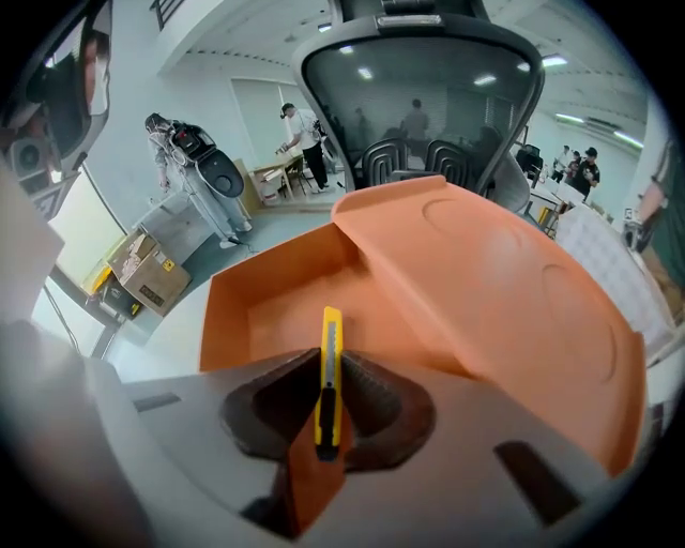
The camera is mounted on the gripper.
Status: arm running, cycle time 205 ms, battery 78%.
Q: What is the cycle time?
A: The cycle time is 205 ms.
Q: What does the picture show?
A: A wide-angle view of a gripper holding a yellow utility knife by an open orange box, in a workspace with an office chair and several people.
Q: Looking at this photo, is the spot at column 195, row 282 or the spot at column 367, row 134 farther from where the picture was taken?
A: My answer is the spot at column 195, row 282.
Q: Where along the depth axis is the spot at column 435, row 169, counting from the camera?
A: Roughly 34.6 centimetres from the viewpoint.
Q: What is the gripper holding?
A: A yellow utility knife.
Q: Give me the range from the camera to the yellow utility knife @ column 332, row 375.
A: Looks like 9.9 centimetres.
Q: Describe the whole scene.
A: A gripper holds a yellow utility knife in front of an open orange box with its lid tilted to one side. Behind the box is a mesh-backed office chair, with a cardboard box on the floor to the left. Several people are standing around the bright, white-walled room in the background.
